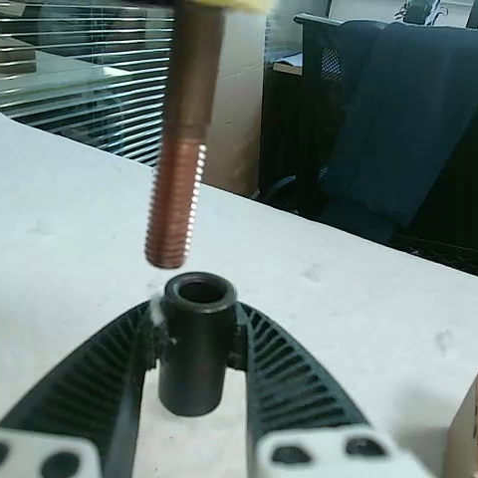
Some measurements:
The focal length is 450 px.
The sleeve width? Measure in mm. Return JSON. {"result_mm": 21}
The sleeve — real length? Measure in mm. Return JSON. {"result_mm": 42}
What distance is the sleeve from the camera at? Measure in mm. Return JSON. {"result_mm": 124}
